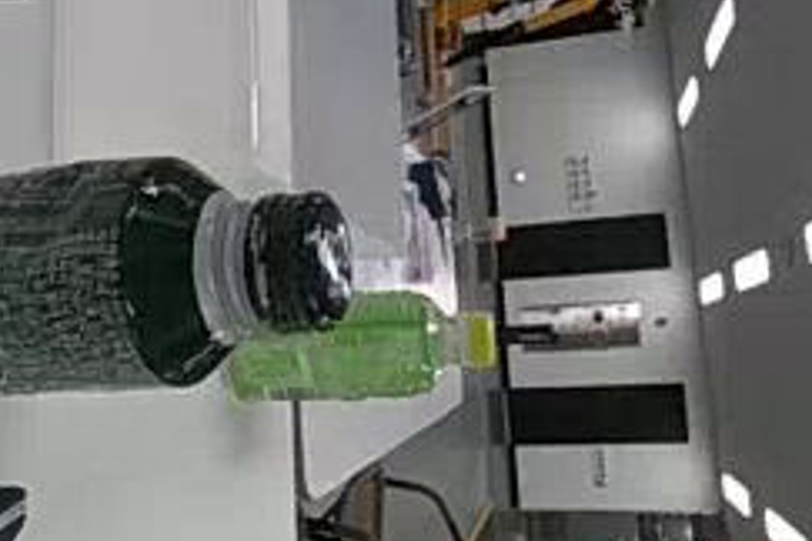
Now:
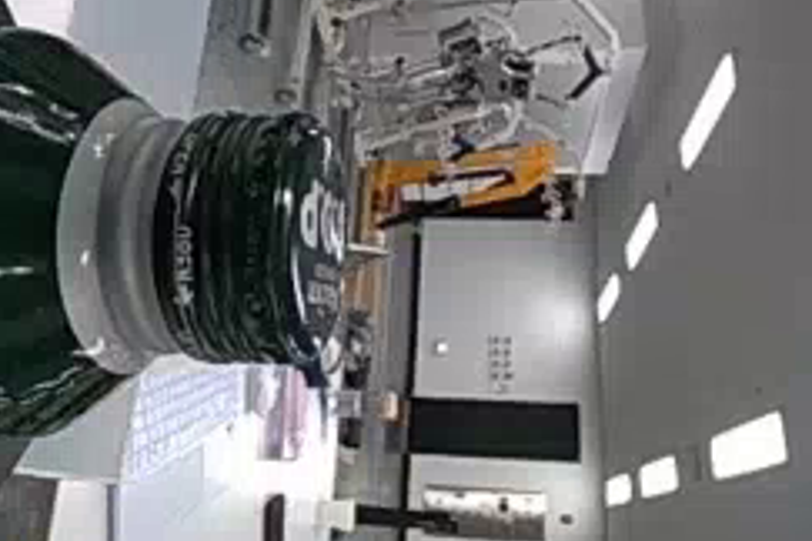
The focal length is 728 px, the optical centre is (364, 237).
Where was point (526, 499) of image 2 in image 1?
[619, 308]
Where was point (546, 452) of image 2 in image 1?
[636, 262]
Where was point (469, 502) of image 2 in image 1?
[564, 317]
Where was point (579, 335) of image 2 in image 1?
[661, 145]
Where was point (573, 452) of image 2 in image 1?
[663, 259]
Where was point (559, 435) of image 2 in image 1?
[648, 245]
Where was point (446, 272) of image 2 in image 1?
[516, 101]
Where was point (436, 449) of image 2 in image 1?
[525, 273]
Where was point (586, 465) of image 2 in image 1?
[677, 270]
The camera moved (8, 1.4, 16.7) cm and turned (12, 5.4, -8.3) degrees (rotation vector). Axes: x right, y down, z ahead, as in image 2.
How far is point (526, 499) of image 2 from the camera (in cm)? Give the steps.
Same point in image 1: (619, 308)
Lens distortion: small
Without the rotation = (619, 308) rotated by (-12, -5.4, 8.3) degrees = (530, 495)
Parallax in x = 530 - 526 = 4 px, too small to triangulate
Depth: about 697.3 cm
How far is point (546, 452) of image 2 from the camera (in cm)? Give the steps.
Same point in image 1: (636, 262)
Lens distortion: small
Without the rotation = (636, 262) rotated by (-12, -5.4, 8.3) degrees = (551, 449)
Parallax in x = 551 - 546 = 5 px, too small to triangulate
Depth: about 701.7 cm
